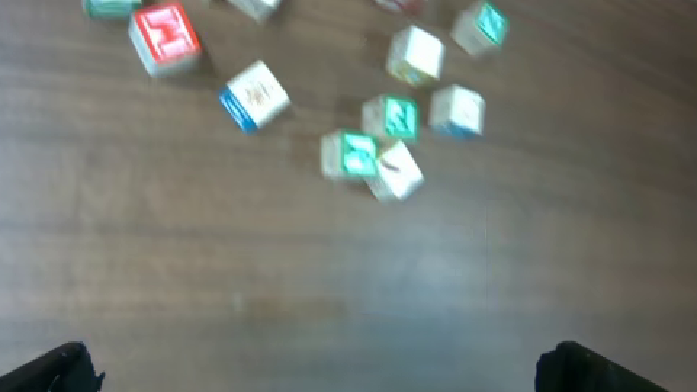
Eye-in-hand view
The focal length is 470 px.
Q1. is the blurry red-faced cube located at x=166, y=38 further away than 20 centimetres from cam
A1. yes

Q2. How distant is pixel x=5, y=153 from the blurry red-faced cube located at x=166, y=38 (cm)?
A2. Roughly 11.3 centimetres in a straight line.

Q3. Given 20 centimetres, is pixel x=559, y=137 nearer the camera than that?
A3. no

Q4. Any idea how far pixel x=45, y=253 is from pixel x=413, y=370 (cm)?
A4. Around 27.8 centimetres.

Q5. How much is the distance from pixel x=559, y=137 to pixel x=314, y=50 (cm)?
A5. Close to 26.9 centimetres.

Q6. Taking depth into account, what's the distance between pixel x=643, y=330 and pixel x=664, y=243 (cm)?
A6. My estimate is 10.4 centimetres.

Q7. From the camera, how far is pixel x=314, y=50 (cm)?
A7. The depth is 35.3 centimetres.

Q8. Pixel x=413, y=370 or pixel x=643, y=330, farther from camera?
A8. Pixel x=643, y=330, by depth.

